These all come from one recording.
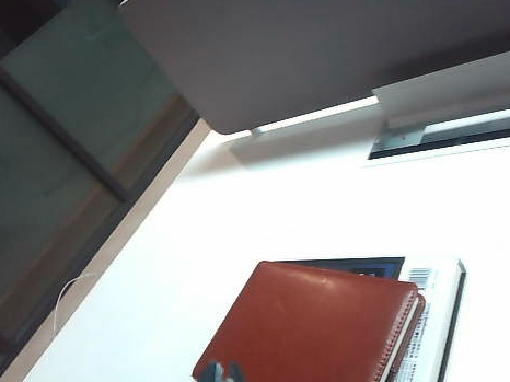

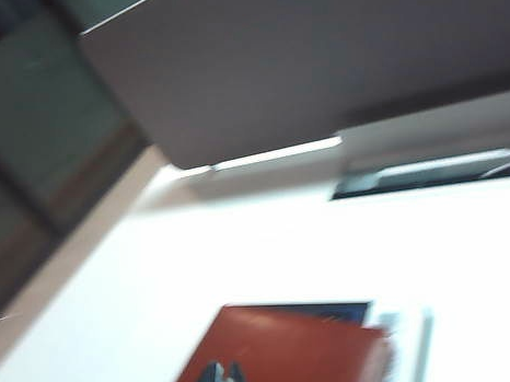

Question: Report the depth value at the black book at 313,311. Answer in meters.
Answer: 0.541

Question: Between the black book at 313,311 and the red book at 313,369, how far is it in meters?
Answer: 0.093

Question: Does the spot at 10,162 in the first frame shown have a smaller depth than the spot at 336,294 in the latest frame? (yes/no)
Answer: no

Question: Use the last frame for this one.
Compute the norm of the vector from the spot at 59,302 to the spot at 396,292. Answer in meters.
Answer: 0.641

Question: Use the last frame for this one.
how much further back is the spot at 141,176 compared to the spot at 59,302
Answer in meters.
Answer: 2.359

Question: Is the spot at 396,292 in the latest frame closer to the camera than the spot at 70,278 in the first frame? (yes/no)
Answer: yes

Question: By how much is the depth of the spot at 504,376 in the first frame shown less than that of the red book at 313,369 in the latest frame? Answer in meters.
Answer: 0.065

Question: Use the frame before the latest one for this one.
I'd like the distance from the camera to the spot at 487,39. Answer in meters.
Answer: 0.624

